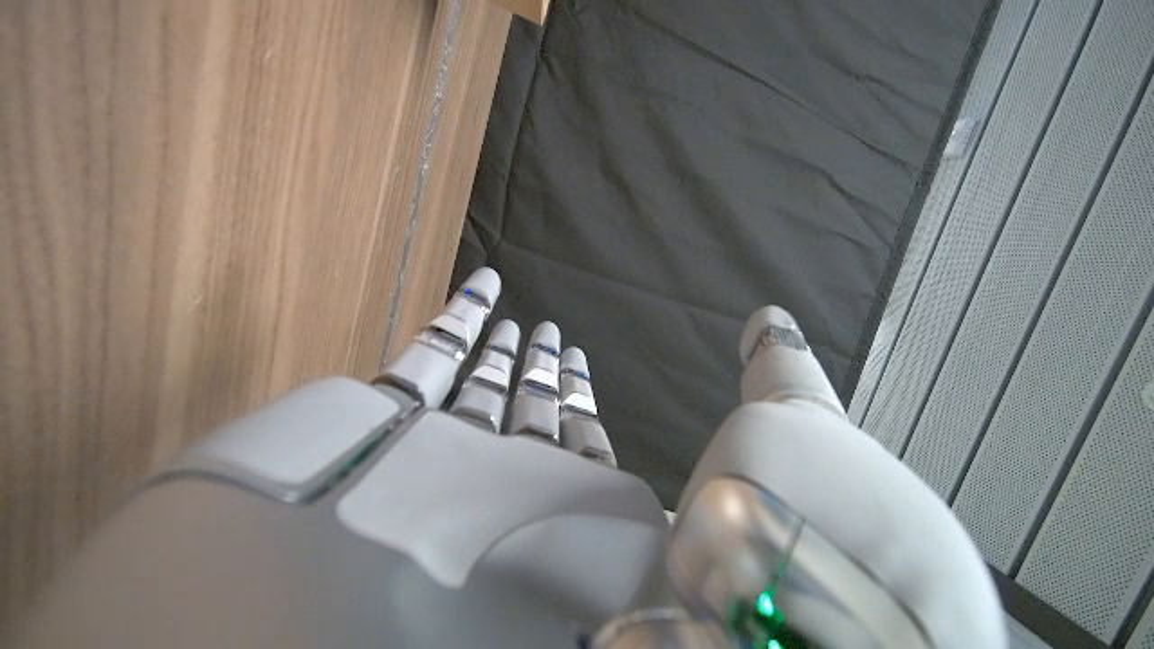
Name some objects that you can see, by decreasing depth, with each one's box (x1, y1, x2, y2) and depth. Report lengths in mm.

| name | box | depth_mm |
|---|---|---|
| grey perforated metal panel | [849, 0, 1037, 424] | 1448 |
| grey perforated metal panel | [864, 0, 1096, 454] | 1381 |
| black fabric sheet | [454, 0, 985, 507] | 701 |

